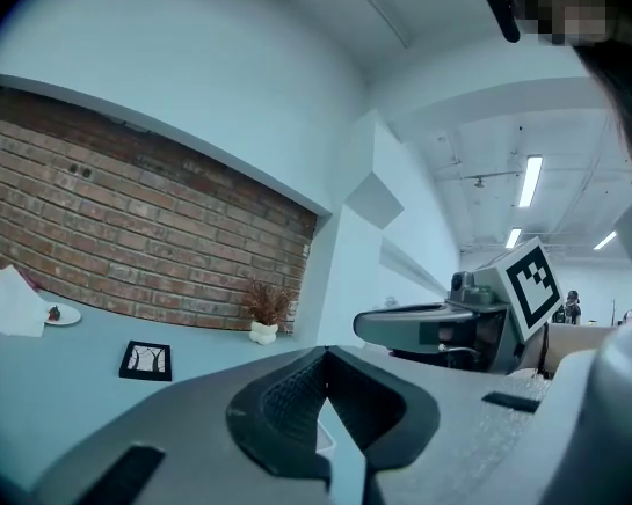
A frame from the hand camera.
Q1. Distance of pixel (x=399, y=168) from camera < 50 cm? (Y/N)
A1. N

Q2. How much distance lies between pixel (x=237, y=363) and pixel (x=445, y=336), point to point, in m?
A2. 0.524 m

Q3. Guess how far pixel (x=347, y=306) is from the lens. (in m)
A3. 0.885 m

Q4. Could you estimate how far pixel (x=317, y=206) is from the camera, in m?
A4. 0.884 m

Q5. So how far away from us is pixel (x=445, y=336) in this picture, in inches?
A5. 4.3 in

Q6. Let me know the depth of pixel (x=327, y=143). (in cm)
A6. 91.2 cm

